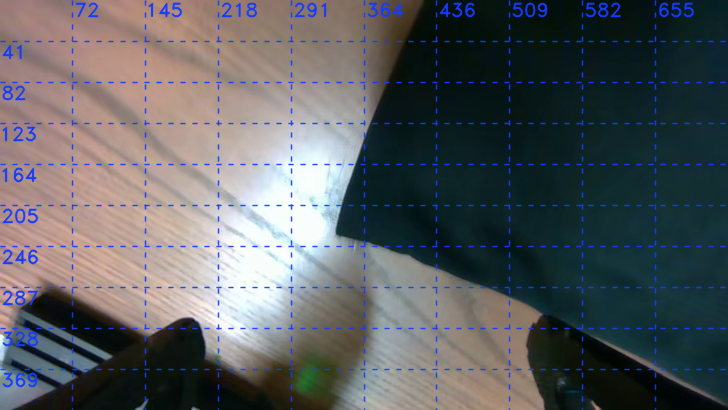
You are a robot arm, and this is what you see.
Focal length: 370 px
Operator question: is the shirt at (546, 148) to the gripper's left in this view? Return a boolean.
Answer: False
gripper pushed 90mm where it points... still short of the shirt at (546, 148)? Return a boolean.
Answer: True
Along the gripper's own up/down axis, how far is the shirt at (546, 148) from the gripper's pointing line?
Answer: 11mm up in the wrist view.
